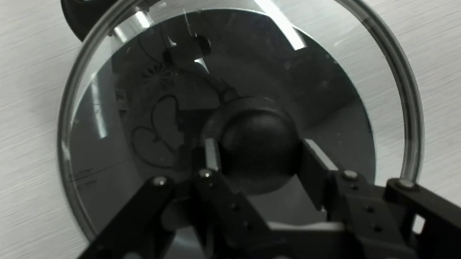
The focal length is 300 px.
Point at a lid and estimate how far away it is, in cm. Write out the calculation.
Pixel: (203, 47)
Edges: (59, 120), (405, 57)
Size in the image = √((405 − 59)² + (120 − 57)²) = 352 px
Actual size ≈ 24.4 cm
Distance from the camera = focal length × actual size / size in the image = 300 × 24.4 / 352 = 20.8 cm
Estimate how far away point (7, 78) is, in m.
0.329
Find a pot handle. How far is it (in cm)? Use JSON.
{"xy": [83, 11], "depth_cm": 23.1}
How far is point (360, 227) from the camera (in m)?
0.089
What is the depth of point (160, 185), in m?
0.114
